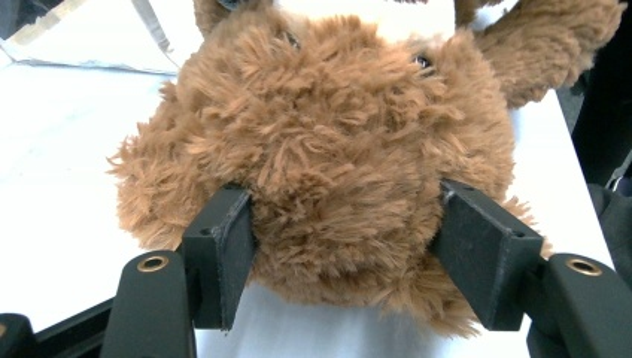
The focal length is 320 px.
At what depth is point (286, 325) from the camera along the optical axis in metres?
0.15

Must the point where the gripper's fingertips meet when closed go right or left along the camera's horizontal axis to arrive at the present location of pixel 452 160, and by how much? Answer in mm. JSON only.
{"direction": "right", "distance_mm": 29}

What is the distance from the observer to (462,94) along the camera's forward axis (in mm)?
93

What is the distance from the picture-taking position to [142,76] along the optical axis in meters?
0.28

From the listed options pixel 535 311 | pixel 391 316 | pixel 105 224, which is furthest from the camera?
pixel 105 224

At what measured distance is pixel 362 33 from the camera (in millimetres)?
89

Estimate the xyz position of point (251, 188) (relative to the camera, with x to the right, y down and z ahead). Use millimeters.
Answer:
(-18, 3, 88)

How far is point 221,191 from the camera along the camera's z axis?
0.283 feet

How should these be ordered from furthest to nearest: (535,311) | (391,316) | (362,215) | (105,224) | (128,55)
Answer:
(128,55) > (105,224) > (391,316) > (362,215) > (535,311)

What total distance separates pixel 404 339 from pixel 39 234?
217 mm

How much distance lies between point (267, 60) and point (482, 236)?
70 millimetres

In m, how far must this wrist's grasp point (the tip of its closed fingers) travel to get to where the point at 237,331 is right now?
0.09

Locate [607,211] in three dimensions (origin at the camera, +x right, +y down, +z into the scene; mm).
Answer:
(252, 27, 277)

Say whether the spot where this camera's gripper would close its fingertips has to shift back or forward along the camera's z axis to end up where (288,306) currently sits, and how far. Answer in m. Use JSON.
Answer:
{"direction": "forward", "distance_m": 0.042}

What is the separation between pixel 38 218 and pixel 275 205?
0.20 m

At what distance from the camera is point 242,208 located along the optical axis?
0.08 meters

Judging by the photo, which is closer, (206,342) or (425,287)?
(425,287)

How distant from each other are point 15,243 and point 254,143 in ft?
0.66

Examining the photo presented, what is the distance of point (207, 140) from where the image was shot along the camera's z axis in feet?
0.30

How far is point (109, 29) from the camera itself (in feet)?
1.10

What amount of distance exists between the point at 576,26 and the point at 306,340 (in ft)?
0.69

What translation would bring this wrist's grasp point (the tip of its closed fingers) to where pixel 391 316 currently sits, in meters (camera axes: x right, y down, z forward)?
(0.025, 0.055, 0.034)

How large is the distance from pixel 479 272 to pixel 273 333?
10.6 centimetres

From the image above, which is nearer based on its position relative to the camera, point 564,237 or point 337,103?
point 337,103

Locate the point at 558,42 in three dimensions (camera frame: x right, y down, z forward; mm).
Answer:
(131, -74, 173)

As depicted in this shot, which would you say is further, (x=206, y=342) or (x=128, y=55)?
(x=128, y=55)

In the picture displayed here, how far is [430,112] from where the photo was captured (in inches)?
3.39
